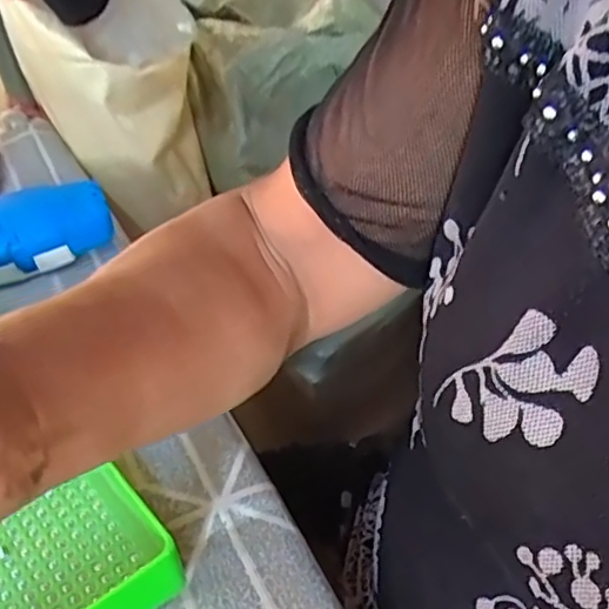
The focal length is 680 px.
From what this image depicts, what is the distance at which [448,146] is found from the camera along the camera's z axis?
24.8 centimetres

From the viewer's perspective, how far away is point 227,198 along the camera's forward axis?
1.115 feet

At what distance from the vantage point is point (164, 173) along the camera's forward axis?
1.866 feet

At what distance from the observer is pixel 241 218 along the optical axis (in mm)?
329

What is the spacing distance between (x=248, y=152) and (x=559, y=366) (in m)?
0.432

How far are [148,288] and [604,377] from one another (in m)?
0.162

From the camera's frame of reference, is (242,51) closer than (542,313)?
No

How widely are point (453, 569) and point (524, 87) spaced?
163mm

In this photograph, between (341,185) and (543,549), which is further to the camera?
(341,185)

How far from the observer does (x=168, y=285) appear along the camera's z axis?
0.265m

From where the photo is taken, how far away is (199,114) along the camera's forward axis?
2.036 ft

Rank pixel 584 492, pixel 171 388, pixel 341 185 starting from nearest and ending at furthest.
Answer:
pixel 584 492 → pixel 171 388 → pixel 341 185

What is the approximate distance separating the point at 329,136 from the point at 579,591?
189mm

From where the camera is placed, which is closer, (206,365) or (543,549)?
(543,549)

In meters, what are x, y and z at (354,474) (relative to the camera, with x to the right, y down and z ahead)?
(0.034, 0.116, 0.452)

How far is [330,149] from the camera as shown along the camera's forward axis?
0.279m

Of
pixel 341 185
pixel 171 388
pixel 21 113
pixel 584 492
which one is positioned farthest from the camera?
pixel 21 113

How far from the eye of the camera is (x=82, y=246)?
44.6cm

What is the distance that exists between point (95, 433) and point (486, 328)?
0.130 m

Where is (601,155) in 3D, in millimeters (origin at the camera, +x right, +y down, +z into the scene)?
(80, -40, 187)

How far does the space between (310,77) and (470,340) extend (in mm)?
444

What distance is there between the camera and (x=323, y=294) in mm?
329

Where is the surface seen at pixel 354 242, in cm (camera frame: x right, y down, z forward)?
(2.2, -2.6, 29.6)
